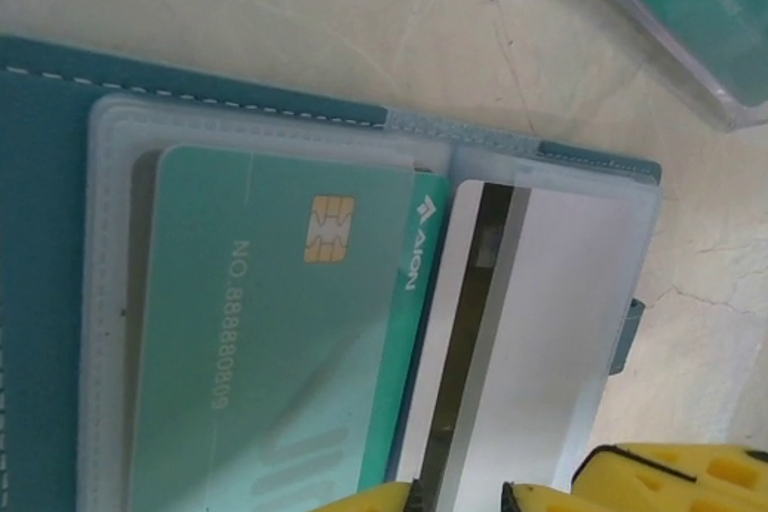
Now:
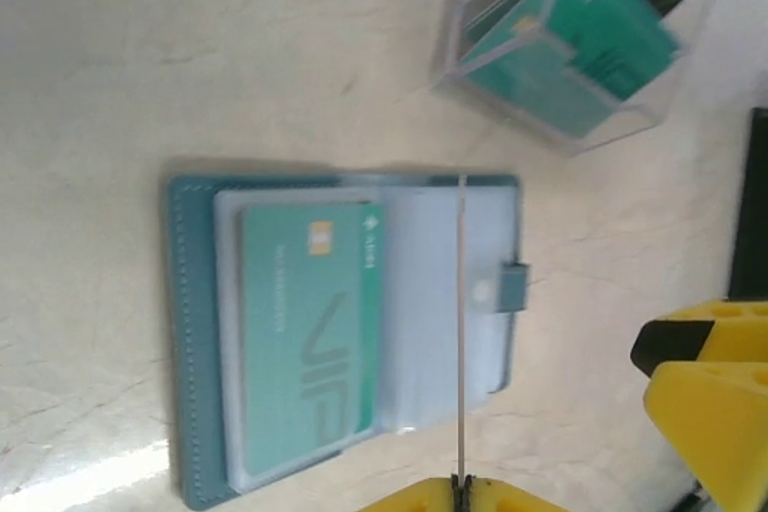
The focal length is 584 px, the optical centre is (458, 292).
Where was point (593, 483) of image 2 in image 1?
out of view
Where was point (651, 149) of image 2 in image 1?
out of view
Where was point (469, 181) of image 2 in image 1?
[581, 155]
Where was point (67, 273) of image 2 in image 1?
out of view
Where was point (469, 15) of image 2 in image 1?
out of view
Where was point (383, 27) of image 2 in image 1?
out of view
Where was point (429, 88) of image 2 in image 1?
out of view
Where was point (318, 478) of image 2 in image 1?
out of view
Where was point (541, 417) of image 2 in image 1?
hidden
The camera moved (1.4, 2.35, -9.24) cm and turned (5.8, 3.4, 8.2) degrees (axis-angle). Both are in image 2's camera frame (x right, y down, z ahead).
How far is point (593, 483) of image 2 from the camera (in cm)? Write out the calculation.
In image 1: out of view, so can't triangulate
Depth by eye ≈ 39.7 cm
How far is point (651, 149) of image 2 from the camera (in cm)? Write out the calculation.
In image 1: out of view, so can't triangulate
Depth by eye ≈ 36.4 cm
